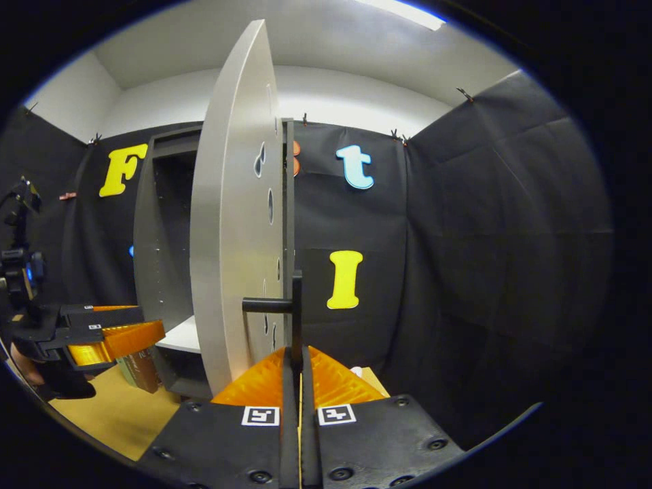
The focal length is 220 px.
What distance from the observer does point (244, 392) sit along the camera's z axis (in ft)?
0.234

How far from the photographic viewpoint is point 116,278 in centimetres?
52.3

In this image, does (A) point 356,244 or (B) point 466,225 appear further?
(A) point 356,244

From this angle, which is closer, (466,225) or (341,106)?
(466,225)

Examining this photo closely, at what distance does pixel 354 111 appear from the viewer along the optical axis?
92.5cm

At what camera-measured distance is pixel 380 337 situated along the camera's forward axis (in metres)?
0.880

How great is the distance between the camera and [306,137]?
793 mm

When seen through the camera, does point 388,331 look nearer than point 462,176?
No

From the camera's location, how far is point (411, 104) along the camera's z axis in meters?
1.052

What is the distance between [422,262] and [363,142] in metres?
0.629

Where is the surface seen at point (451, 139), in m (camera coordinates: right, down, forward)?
(0.530, -0.475, 0.680)

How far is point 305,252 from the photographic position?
0.785 metres

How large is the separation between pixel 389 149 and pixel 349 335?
0.951m

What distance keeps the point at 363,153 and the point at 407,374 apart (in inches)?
44.97

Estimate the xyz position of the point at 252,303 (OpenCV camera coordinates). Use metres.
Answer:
(-0.043, 0.041, 0.120)

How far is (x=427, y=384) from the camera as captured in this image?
0.684 metres

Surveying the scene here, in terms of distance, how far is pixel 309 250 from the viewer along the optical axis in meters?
0.788

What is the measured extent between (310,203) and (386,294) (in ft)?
1.730

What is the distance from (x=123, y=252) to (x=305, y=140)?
0.883 metres

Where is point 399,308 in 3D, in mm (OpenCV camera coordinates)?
(337, 316, 903)

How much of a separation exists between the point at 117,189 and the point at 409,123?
1476 millimetres
